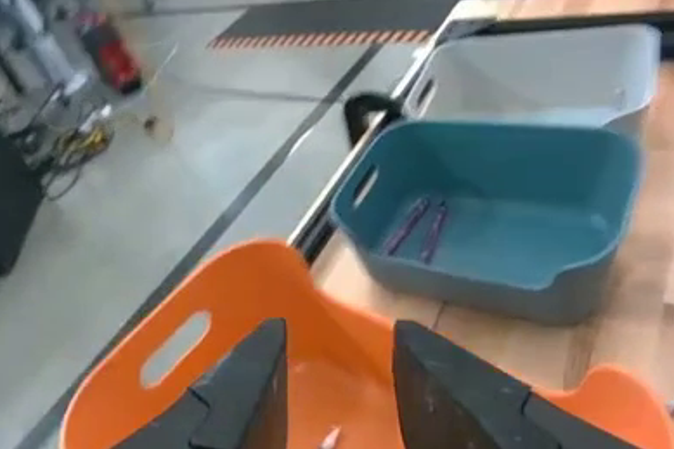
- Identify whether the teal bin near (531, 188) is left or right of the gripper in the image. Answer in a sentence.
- To bring the tool in line with the teal bin near (531, 188), nudge it right.
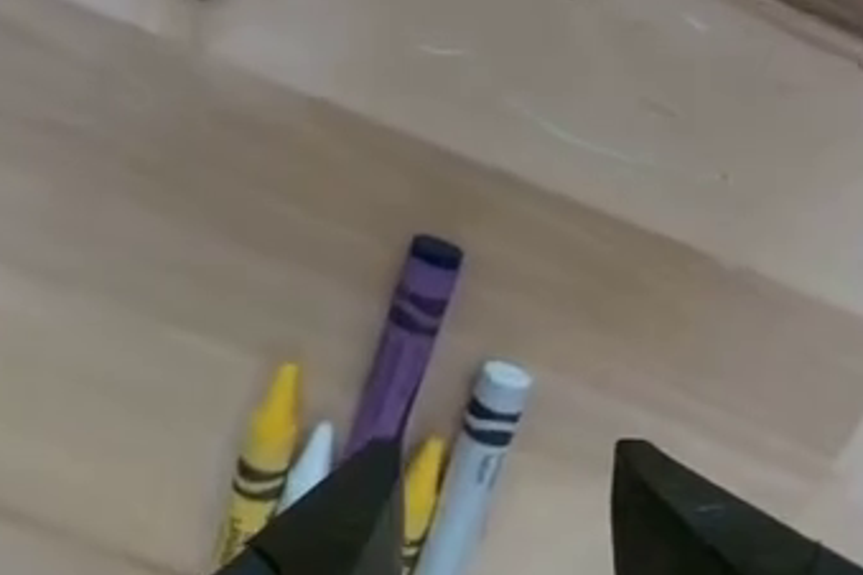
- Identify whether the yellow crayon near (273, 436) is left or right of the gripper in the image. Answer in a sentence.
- To bring the tool in line with the yellow crayon near (273, 436), nudge it left.
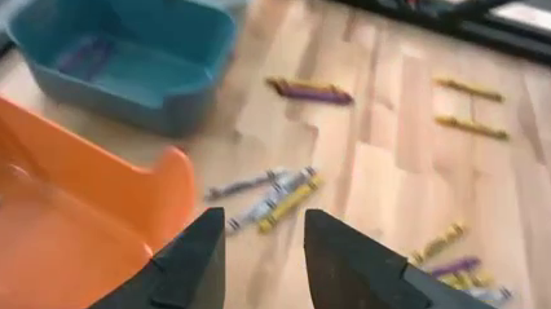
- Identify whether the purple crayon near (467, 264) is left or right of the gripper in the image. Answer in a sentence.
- To bring the tool in line with the purple crayon near (467, 264), nudge it right.
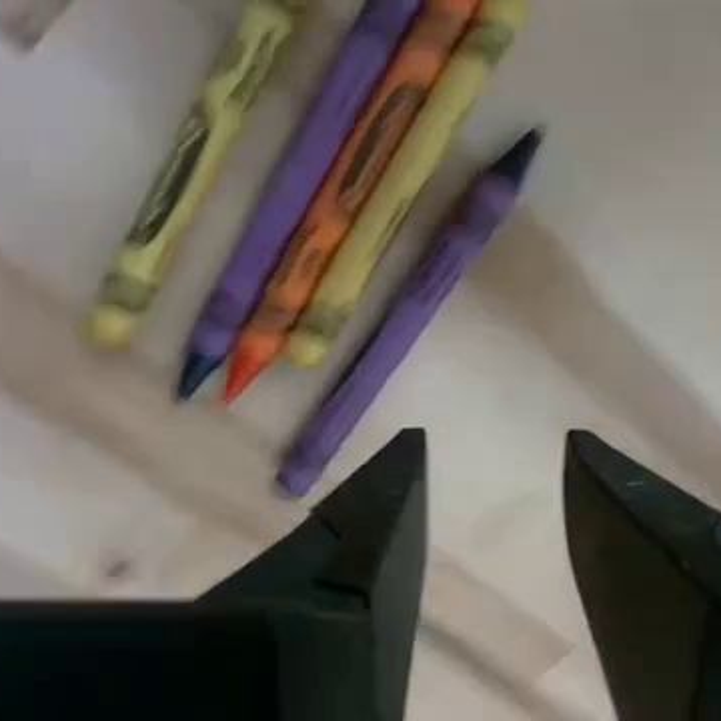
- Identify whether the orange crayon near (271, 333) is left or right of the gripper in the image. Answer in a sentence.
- To bring the tool in line with the orange crayon near (271, 333), nudge it left.
